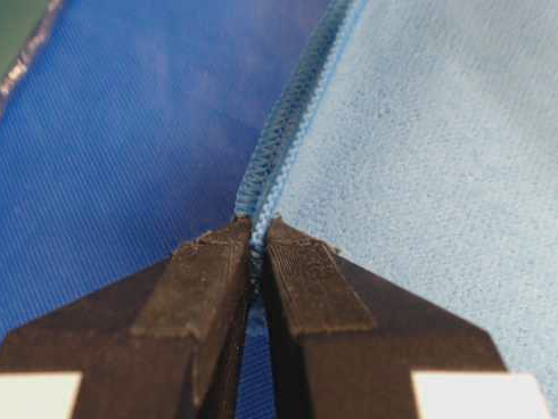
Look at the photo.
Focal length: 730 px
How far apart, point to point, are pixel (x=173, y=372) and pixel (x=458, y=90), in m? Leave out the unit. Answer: 0.143
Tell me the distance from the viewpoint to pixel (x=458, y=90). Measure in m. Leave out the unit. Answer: 0.203
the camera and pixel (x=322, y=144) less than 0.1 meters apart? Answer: no
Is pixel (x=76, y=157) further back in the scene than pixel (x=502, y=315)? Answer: yes
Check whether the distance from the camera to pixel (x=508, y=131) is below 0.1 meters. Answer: no
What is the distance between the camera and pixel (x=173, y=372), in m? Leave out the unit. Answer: 0.085
